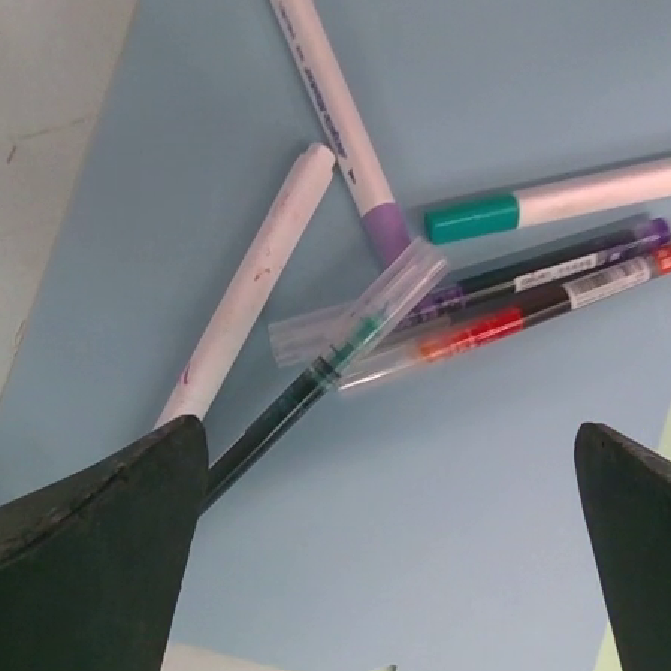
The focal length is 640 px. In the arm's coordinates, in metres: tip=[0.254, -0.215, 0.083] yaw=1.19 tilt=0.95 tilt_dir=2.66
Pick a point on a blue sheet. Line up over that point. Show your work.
Blue sheet: at (393, 544)
Going straight down, the gripper lands at: (361, 425)
Error right in the picture: about 0.011 m
Error up in the picture: about -0.041 m
Picture right, in the arm's axes = (cos(yaw), sin(yaw)) = (cos(1.19), sin(1.19)) = (0.372, 0.928)
Picture up, in the arm's axes = (-sin(yaw), cos(yaw)) = (-0.928, 0.372)
Move = error right * picture right + error up * picture up = 0.011 * (0.372, 0.928) + (-0.041) * (-0.928, 0.372) = (0.042, -0.005) m
Target = tip + move = (0.254, -0.215) + (0.042, -0.005) = (0.296, -0.220) m
Length of the move = sqrt(0.042^2 + (-0.005)^2) = 0.042 m
Lined up already (within 0.02 m)? 0.042 >= 0.02, so no
